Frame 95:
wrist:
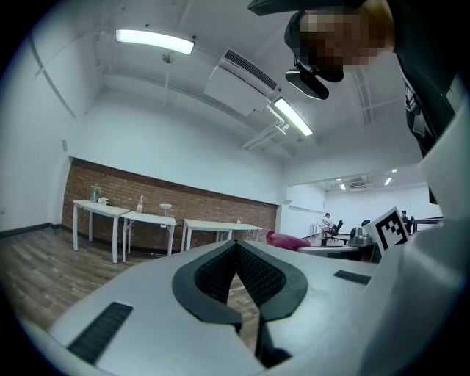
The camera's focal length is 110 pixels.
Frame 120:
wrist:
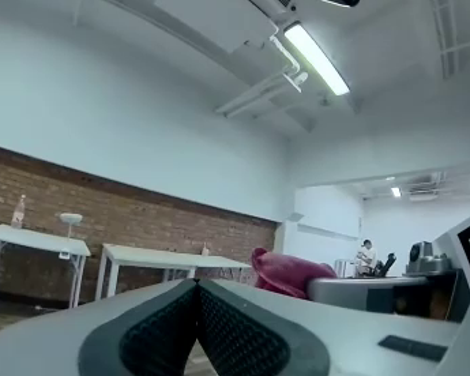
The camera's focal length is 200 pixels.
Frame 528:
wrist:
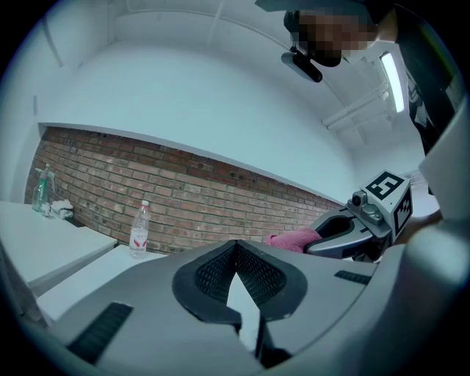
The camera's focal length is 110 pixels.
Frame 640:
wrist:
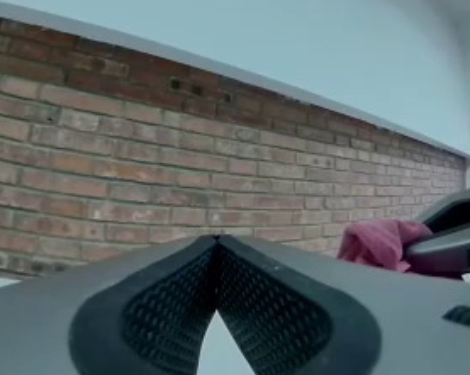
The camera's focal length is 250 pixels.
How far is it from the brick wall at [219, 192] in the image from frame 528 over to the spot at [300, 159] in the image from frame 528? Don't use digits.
Eighty-six centimetres.
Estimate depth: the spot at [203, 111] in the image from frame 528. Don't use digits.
Seventy centimetres.
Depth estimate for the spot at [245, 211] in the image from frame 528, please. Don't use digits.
Eighty-four centimetres.
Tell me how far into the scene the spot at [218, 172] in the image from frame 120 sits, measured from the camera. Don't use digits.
Two hundred eighty-three centimetres.
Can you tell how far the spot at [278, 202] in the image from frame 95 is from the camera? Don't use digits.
Three hundred fifty-four centimetres.
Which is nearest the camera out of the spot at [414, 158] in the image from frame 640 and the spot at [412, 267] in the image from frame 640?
The spot at [412, 267] in the image from frame 640.
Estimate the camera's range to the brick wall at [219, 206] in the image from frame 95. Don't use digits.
Two hundred fifty-eight centimetres.
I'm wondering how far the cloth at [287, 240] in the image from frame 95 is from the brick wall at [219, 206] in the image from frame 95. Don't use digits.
Two hundred forty-eight centimetres.
